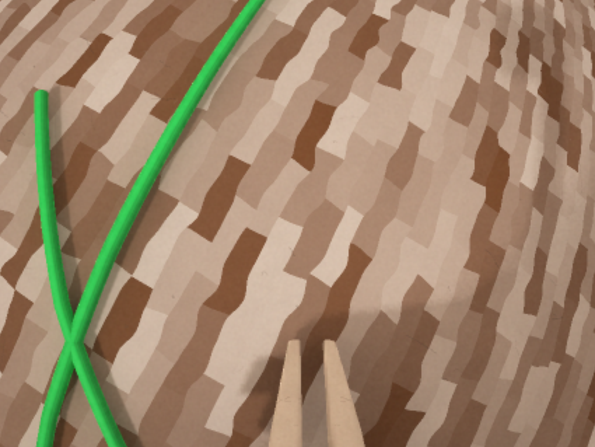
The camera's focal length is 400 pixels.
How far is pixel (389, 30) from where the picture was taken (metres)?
0.179 metres
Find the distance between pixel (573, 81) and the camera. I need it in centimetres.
20.2 centimetres
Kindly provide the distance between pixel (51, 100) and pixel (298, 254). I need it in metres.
0.124 metres
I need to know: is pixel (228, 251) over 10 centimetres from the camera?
Yes
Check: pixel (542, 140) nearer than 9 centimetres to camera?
No
